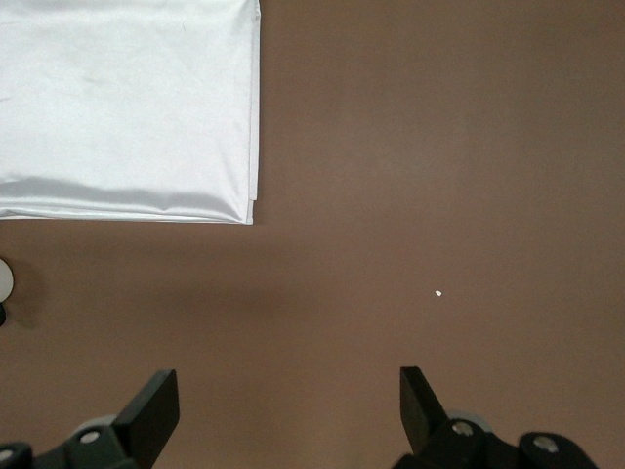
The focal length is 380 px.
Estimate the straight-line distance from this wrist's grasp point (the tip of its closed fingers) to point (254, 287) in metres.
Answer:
0.455

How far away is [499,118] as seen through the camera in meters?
0.582

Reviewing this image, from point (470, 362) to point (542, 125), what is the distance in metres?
0.395

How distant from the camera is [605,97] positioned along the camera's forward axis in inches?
22.70

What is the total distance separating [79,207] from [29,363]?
0.281 m

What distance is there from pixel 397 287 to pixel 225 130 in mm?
368

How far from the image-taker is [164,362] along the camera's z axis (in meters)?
0.622

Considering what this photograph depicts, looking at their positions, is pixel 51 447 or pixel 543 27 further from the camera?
pixel 51 447

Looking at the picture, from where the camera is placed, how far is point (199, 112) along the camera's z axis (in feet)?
1.906

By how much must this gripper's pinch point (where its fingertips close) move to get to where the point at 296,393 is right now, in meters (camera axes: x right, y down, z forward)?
(-0.020, 0.201, 0.462)

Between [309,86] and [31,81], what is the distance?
428 millimetres

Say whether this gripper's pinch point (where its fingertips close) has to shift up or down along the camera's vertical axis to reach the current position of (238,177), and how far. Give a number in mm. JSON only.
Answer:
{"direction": "up", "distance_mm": 151}

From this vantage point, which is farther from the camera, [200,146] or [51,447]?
[51,447]

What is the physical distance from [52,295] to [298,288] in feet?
1.321

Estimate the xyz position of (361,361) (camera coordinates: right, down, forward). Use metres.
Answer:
(0.077, 0.205, 0.620)

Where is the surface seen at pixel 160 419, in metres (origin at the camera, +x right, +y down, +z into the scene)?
(-0.054, 0.065, 0.132)

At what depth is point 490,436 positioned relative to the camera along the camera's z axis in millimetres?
104

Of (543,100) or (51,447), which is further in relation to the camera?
(51,447)

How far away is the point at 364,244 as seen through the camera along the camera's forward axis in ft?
1.977

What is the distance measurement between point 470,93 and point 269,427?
2.064 feet

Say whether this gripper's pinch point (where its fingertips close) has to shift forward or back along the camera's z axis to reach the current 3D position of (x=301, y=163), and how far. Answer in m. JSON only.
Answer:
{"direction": "forward", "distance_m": 0.427}

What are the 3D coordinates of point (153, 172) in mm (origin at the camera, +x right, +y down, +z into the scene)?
(-250, -99, 586)

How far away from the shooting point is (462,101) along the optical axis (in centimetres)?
58.0

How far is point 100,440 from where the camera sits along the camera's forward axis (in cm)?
10.2

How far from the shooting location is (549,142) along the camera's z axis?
23.01 inches
